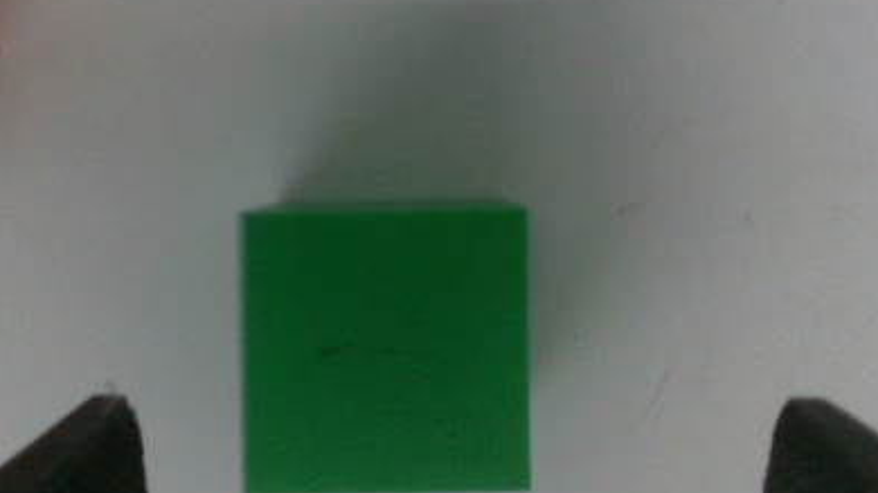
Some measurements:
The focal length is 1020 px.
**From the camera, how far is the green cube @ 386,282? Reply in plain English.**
Looks like 171 millimetres.

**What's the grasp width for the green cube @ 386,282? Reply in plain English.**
roughly 47 millimetres

